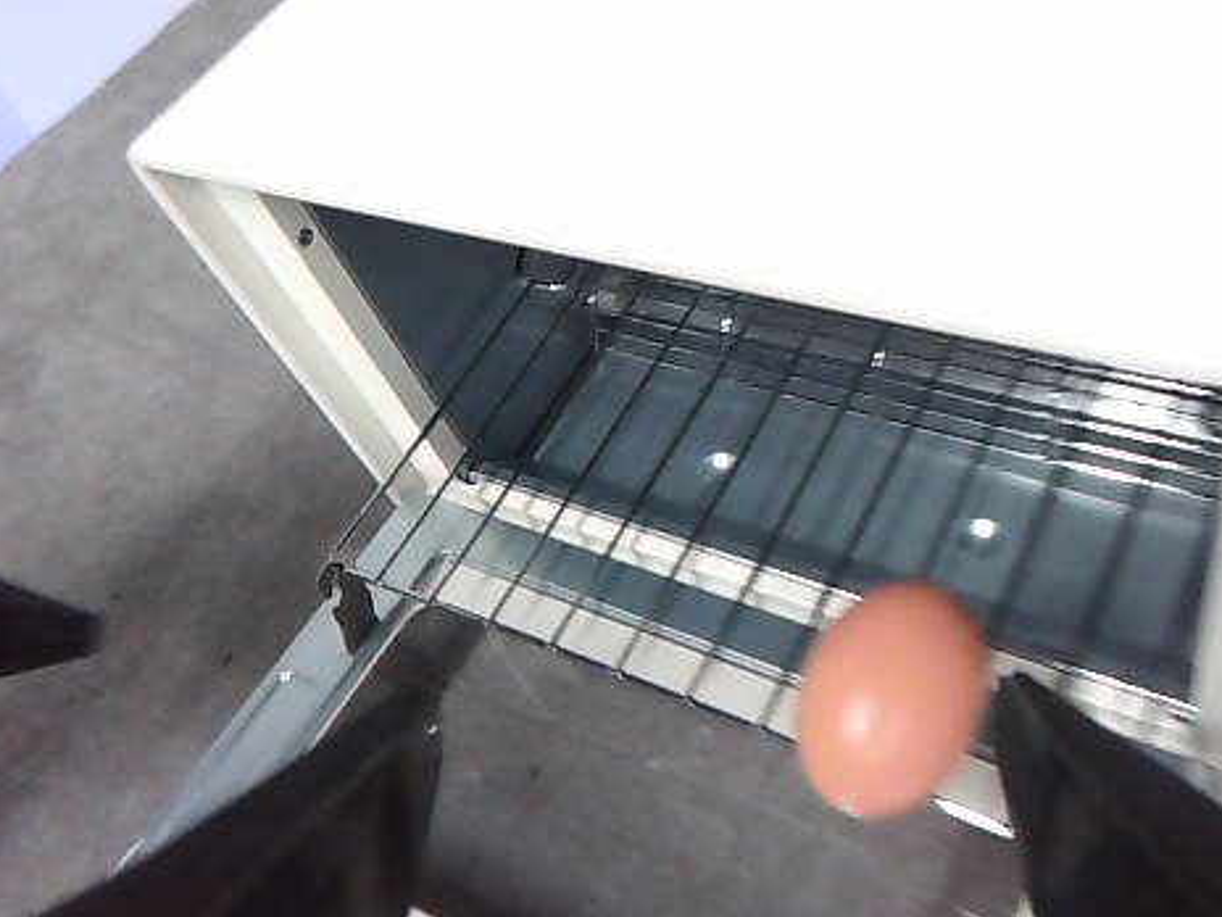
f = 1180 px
- the egg at (894,702) est. width (mm): 63
- the egg at (894,702) or the oven at (959,96) in front: oven
